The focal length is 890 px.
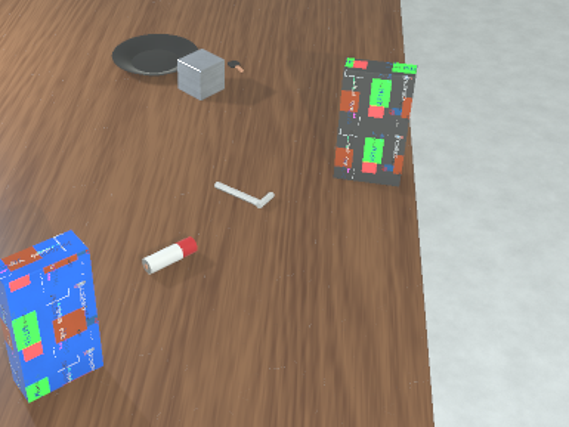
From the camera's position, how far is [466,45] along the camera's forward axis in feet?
9.481

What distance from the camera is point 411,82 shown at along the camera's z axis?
3.745ft

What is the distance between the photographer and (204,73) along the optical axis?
1381mm

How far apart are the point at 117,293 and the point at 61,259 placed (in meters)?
0.217

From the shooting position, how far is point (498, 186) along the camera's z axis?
2294mm

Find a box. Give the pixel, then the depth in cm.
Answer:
[374, 120], 118.5 cm

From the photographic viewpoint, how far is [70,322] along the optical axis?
2.921 ft

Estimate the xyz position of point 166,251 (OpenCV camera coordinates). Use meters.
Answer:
(-0.146, 0.047, 1.082)

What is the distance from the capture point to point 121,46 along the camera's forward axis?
1.507 m

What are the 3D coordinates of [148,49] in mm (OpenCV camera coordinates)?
(-237, -286, 1524)

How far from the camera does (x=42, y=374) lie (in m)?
0.903

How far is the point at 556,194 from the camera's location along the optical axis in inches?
89.73
